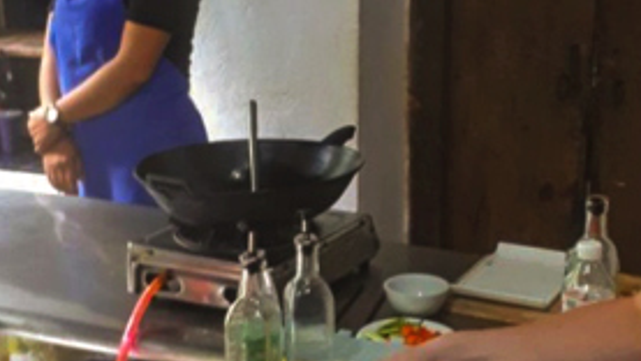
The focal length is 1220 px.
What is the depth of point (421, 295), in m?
2.156
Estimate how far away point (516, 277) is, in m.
2.243
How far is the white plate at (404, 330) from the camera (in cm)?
201.0
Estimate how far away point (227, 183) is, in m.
2.119
